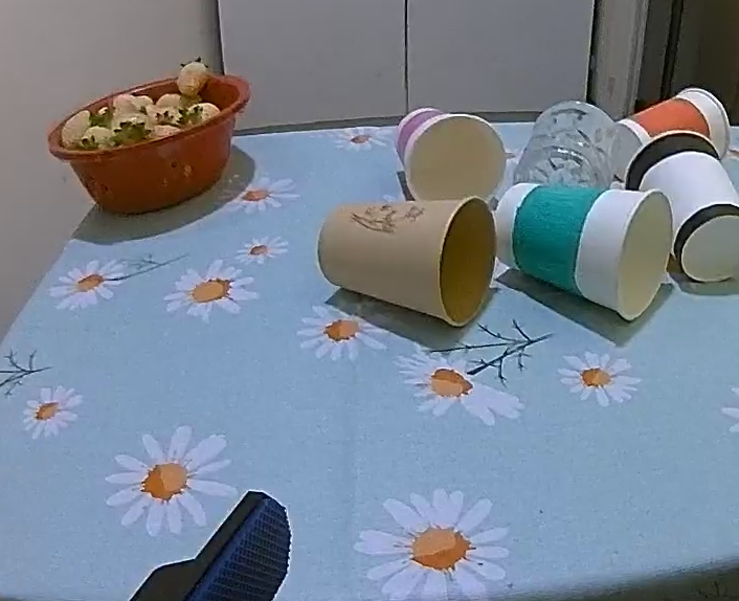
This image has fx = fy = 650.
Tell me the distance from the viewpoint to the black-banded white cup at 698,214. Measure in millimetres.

349 millimetres.

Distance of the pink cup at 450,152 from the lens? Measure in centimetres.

44.6 centimetres.

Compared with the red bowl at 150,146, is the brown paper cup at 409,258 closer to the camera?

Yep.

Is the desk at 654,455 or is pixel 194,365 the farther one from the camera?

Pixel 194,365.

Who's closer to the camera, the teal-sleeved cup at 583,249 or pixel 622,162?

The teal-sleeved cup at 583,249.

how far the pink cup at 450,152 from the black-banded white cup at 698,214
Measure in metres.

0.177 metres.

